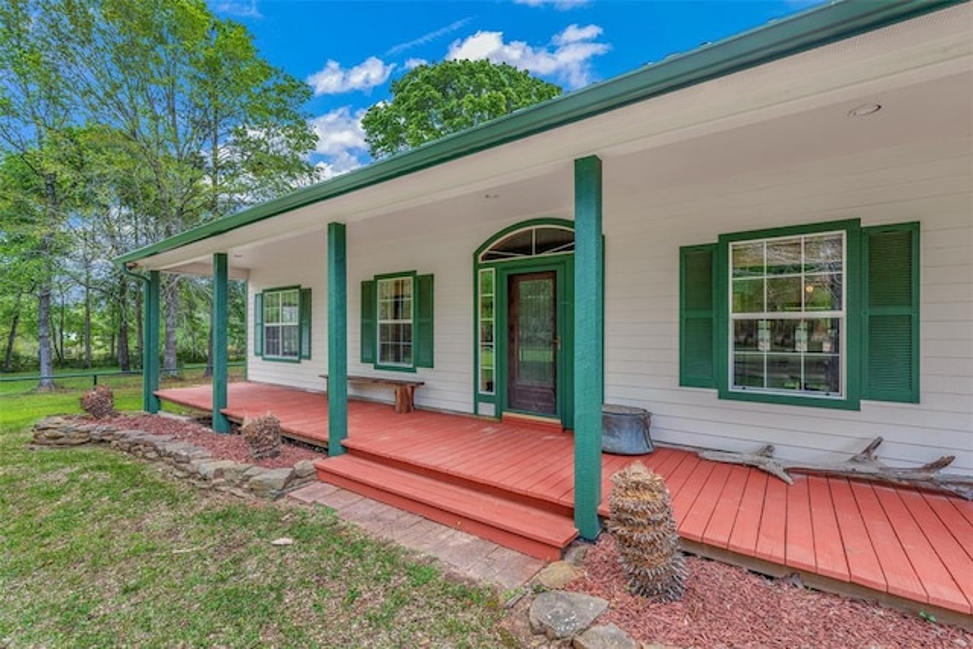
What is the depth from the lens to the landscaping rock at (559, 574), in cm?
240.2
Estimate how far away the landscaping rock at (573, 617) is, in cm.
204.9
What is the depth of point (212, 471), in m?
4.074
